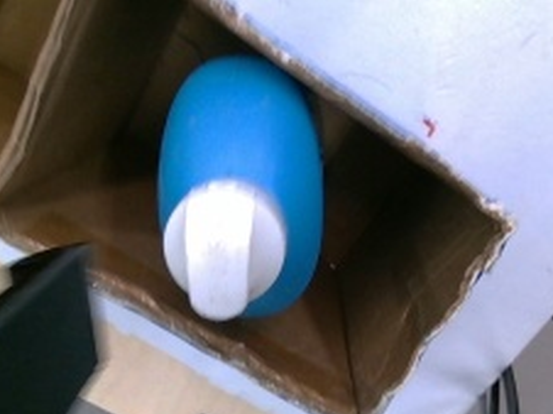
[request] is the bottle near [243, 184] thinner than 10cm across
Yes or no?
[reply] yes
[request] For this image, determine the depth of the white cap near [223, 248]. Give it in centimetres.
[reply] approximately 13.3cm
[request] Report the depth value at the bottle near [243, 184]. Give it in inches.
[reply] approximately 5.7in
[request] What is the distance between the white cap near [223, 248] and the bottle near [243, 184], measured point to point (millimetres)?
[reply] approximately 21mm
